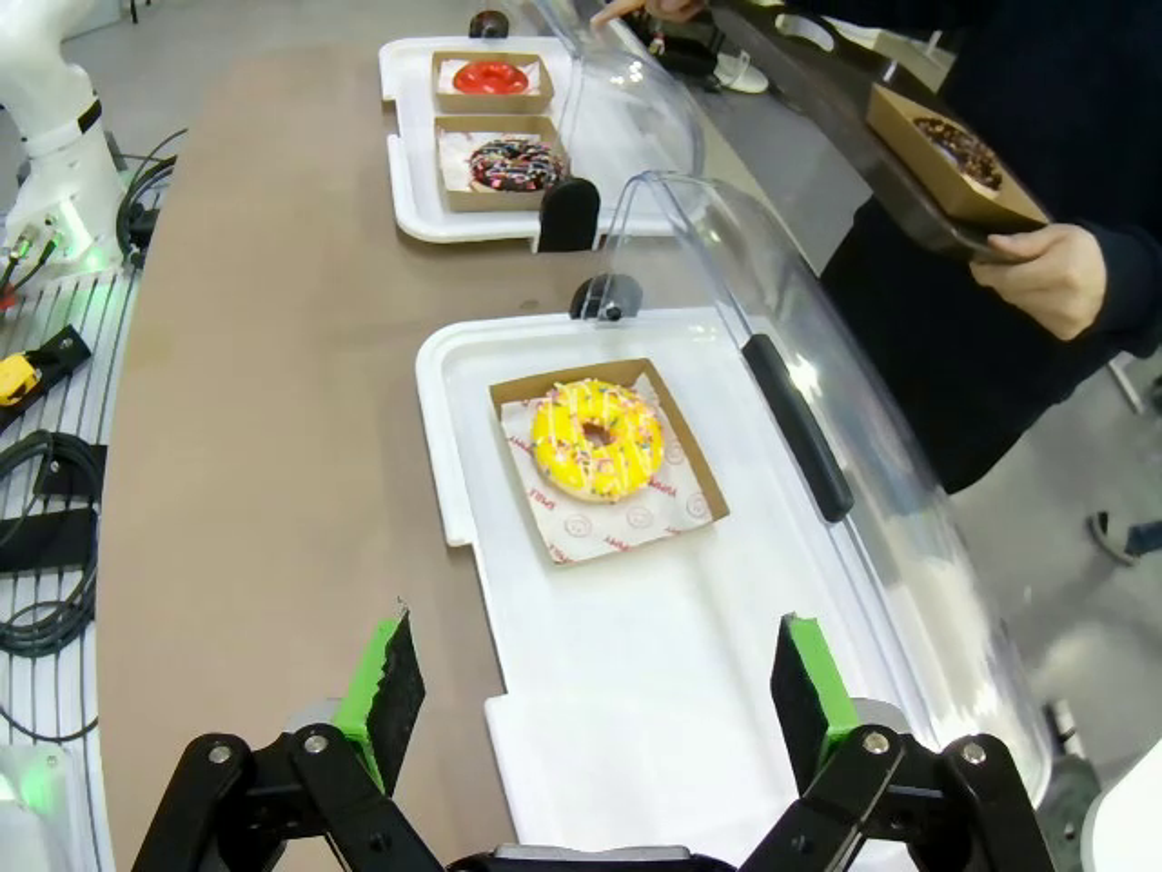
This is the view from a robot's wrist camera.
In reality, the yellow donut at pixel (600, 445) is 0.091 meters wide.
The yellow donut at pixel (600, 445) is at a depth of 0.449 meters.
